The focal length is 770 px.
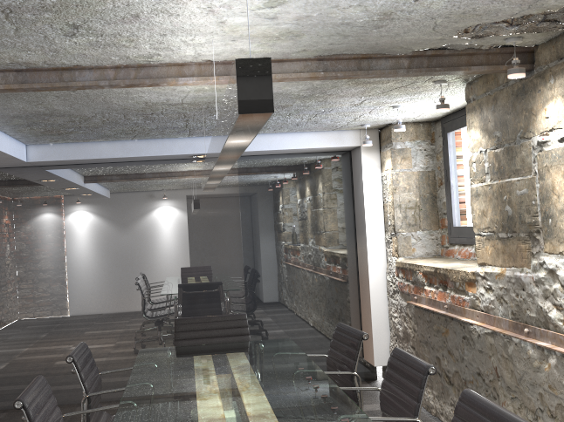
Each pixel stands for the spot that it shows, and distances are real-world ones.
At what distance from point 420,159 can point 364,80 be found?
207cm

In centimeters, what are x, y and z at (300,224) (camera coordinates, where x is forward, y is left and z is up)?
(671, -16, -12)

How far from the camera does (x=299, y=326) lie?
6.69 meters

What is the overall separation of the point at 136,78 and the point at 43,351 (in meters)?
3.73

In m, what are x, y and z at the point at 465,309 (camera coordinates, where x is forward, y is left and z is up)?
(4.57, -1.08, -0.58)

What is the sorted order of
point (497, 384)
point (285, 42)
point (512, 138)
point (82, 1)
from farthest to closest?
point (497, 384) > point (512, 138) > point (285, 42) > point (82, 1)

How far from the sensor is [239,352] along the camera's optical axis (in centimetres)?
427

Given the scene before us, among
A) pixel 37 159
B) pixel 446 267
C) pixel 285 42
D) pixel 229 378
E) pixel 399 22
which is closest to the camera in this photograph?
pixel 399 22

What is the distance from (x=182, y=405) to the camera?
306 cm

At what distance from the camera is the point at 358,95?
4.66 m

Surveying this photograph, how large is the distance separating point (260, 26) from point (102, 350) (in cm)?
430

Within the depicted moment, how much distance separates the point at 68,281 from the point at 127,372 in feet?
3.01

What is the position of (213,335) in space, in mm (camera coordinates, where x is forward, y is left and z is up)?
(4960, 440, -798)

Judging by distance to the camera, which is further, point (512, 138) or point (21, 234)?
point (21, 234)

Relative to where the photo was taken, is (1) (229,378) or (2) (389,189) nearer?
(1) (229,378)

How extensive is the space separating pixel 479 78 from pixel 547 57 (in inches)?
31.8

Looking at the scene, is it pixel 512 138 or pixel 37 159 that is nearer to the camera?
pixel 512 138

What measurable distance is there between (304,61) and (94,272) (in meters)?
3.62

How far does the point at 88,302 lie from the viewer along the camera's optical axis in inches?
256

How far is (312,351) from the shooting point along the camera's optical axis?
6694 mm

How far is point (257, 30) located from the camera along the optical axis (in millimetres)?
2966

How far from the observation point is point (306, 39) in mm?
3156

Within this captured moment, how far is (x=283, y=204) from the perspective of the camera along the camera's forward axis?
669cm
